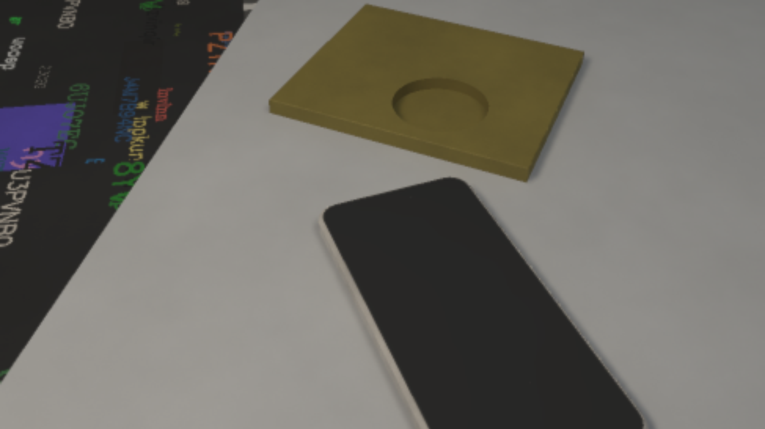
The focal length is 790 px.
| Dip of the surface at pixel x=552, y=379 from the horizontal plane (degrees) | 0 |
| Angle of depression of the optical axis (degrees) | 42 |
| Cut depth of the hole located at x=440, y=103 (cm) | 0.7 |
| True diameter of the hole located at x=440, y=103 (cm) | 5.2 |
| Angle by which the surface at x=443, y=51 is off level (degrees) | 0 |
